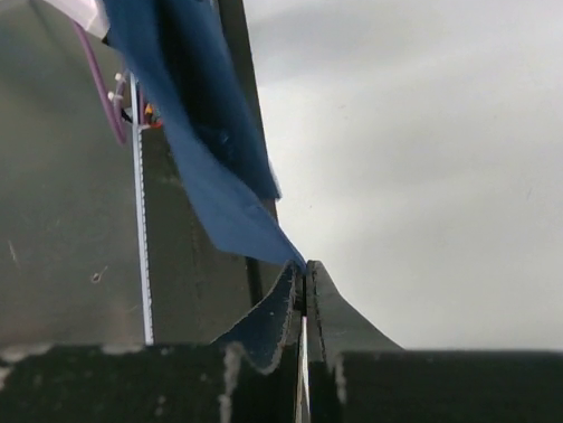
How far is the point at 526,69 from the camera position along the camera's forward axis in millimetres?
446

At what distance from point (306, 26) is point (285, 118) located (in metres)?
0.126

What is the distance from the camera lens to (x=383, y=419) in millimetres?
31

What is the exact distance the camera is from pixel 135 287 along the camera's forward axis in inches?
20.09

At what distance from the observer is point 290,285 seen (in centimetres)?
11.6

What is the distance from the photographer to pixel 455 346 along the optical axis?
1.302 ft

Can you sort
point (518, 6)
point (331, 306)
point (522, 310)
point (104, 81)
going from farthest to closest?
point (104, 81)
point (518, 6)
point (522, 310)
point (331, 306)

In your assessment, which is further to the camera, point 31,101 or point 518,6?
point 31,101

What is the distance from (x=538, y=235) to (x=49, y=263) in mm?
557

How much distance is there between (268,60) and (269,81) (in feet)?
0.095

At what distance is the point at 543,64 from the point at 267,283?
37.3 centimetres

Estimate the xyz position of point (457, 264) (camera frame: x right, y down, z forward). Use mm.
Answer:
(172, 52, 416)

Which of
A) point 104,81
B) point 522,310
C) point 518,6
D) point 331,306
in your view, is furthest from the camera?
point 104,81

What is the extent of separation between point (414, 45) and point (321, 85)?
0.116 metres

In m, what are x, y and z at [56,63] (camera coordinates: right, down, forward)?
(-0.326, -0.215, 0.653)

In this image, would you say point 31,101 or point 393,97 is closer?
point 393,97

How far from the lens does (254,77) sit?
1.790ft

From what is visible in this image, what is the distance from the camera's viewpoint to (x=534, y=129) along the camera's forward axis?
0.428 metres

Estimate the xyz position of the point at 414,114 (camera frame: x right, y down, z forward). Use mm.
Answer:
(146, -106, 470)

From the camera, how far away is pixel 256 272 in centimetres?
47.4

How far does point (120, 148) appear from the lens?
1.881 feet

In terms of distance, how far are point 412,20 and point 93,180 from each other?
439 mm

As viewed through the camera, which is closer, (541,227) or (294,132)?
(541,227)
